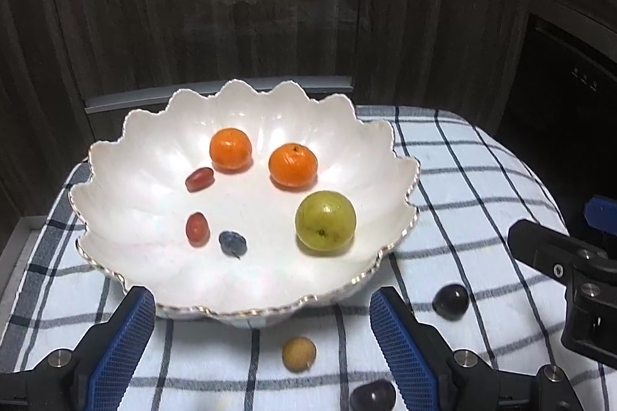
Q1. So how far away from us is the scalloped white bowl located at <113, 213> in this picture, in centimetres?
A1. 27.1 cm

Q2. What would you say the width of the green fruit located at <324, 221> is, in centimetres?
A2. 4.7 cm

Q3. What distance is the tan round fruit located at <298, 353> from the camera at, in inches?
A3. 7.8 in

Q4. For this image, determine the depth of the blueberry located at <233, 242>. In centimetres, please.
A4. 26.3 cm

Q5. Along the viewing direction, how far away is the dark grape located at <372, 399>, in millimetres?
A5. 170 mm

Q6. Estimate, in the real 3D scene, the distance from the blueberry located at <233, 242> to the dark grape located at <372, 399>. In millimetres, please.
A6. 155 mm

